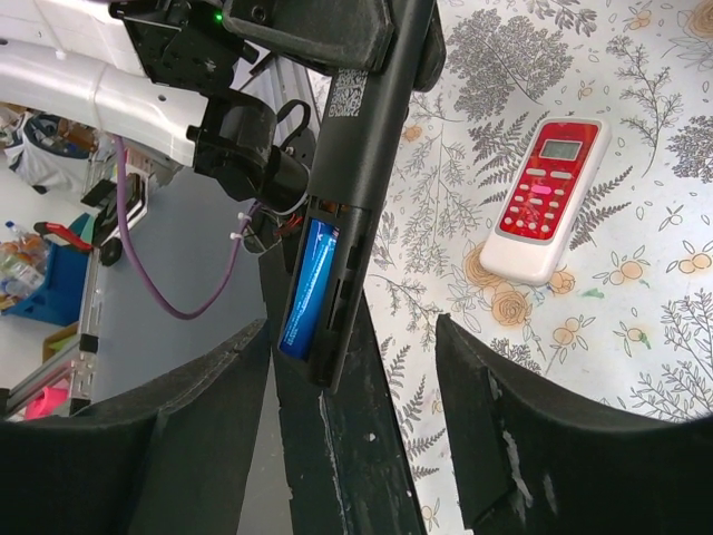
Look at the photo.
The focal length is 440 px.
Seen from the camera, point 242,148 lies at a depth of 398 mm.
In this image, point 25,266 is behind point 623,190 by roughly 1618 mm.
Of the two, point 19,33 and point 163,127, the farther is point 163,127.
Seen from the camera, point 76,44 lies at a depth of 297 mm.
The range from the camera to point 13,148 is 1128 mm.
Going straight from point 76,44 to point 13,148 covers 1101 mm.
